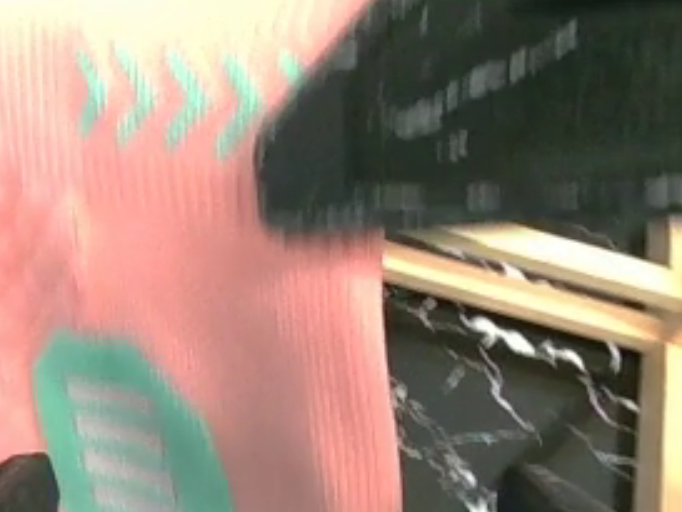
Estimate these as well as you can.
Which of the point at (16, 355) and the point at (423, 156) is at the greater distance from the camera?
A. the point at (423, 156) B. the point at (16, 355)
B
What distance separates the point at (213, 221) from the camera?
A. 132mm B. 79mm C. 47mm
A
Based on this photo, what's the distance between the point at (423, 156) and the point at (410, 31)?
13mm
